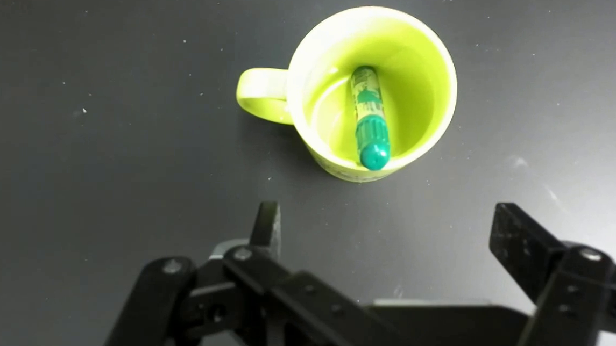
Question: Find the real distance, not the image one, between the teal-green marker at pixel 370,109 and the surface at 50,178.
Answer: about 25.8 cm

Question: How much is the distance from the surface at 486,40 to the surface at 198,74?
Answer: about 22.1 cm

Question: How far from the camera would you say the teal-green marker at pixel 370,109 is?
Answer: about 21.3 cm

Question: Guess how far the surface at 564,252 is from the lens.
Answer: about 11.8 cm

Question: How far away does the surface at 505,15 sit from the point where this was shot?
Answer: about 29.3 cm

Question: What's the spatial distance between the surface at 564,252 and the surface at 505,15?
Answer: about 23.7 cm

